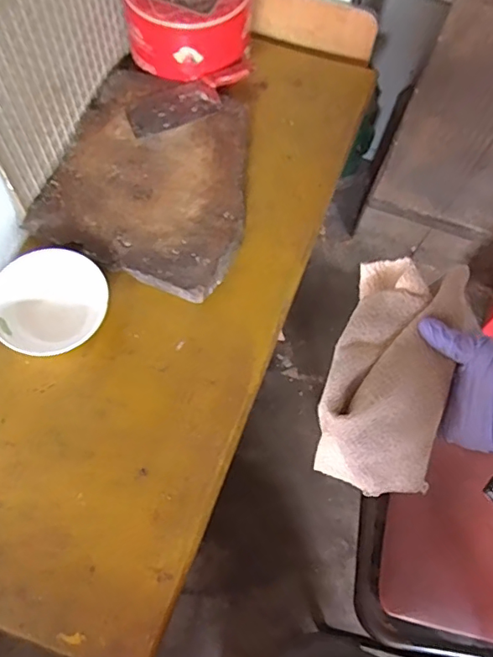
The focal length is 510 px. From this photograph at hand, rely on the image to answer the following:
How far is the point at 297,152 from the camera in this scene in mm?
1085

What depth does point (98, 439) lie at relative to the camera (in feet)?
2.645

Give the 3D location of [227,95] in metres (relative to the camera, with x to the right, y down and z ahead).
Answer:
(-0.039, -0.455, 1.102)

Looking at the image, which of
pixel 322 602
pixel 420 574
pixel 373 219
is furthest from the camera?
pixel 373 219

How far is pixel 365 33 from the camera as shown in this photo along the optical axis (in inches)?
46.33

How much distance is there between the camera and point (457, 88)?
3.740ft

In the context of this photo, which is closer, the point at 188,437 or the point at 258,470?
the point at 188,437

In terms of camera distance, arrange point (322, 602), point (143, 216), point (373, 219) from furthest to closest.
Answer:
point (373, 219) → point (322, 602) → point (143, 216)

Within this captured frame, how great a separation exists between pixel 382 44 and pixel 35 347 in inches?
44.89

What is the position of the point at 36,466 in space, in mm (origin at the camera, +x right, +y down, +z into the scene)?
(-334, 219, 776)

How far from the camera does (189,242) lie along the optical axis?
36.84 inches

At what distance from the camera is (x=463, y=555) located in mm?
807

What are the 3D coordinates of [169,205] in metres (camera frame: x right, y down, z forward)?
(-0.142, -0.218, 0.980)

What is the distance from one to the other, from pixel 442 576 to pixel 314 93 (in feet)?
3.213

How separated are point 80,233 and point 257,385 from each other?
421 millimetres

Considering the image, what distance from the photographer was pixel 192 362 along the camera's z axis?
872 mm

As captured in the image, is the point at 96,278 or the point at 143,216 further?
the point at 143,216

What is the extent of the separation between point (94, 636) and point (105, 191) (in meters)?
0.758

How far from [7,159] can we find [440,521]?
943 millimetres

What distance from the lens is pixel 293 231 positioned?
38.99 inches

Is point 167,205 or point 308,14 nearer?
point 167,205

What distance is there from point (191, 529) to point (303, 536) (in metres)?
0.533

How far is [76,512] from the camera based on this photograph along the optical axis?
74.8 centimetres
